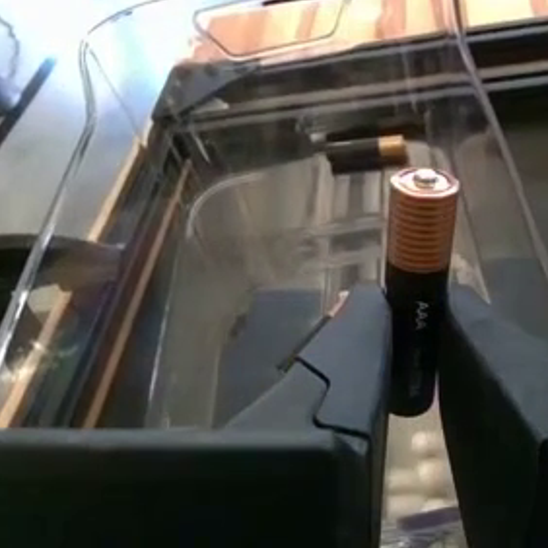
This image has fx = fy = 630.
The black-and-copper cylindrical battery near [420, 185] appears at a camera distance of 9 centimeters.
